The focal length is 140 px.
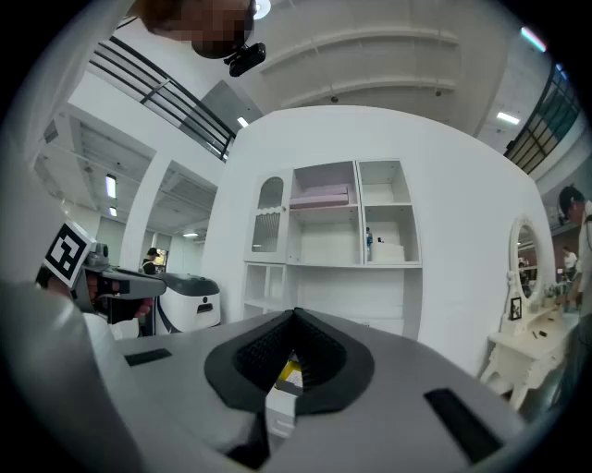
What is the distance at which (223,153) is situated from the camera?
2040 mm

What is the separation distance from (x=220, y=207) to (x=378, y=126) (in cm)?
204.8

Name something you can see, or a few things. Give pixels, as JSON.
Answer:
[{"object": "yellow box", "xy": [289, 373]}]

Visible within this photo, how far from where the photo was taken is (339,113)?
1.29m

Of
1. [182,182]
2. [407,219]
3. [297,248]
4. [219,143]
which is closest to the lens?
[407,219]

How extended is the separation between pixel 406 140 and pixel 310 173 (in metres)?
0.97

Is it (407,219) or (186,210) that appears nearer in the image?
(407,219)

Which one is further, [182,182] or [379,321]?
[182,182]

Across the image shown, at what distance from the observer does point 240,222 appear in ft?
4.68

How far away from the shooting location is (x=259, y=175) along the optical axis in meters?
0.99

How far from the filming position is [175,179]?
1608 mm

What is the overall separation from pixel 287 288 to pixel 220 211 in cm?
144.7

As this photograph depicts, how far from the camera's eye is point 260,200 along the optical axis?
92.4 centimetres

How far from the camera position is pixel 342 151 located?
3.675ft

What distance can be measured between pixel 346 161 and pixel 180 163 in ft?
6.09

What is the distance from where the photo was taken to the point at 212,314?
1.03 m

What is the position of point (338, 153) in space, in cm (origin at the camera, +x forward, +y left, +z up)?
(113.3, -37.8, 76.8)

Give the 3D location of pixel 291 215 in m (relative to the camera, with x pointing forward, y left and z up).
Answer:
(0.848, 0.029, 0.136)
